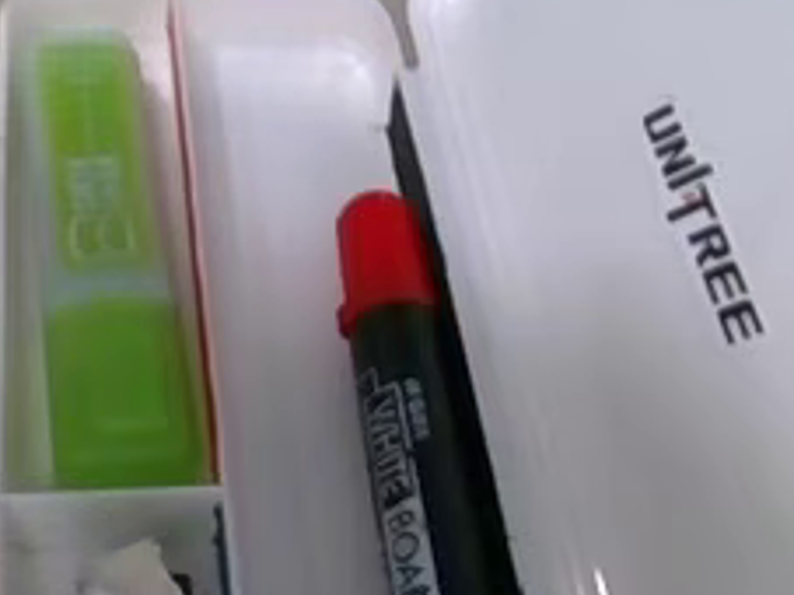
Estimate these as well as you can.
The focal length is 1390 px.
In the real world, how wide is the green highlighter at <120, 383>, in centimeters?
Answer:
2.3 cm
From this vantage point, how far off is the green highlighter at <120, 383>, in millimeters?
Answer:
241 mm
